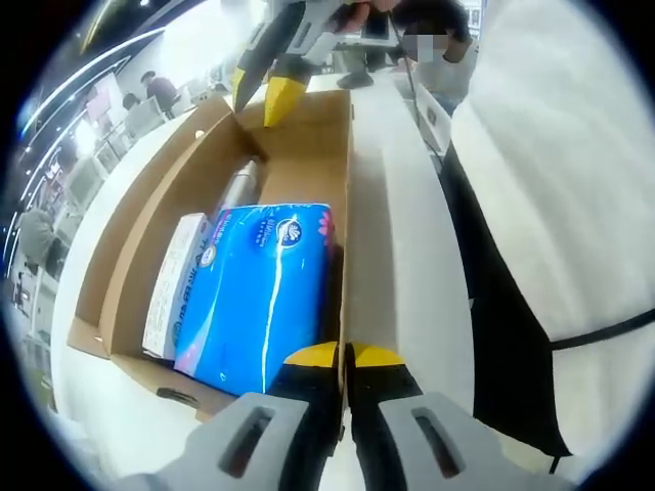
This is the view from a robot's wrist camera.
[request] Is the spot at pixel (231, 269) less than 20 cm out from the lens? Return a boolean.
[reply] true
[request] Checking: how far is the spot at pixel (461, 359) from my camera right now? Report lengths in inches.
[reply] approximately 5.3 in
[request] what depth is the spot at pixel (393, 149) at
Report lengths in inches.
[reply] approximately 10.4 in
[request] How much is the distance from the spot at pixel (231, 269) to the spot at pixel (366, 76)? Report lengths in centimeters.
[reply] approximately 57.5 cm
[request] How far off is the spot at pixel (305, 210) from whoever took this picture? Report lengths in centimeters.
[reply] approximately 14.5 cm
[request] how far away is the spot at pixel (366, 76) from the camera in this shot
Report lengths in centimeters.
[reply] approximately 42.9 cm
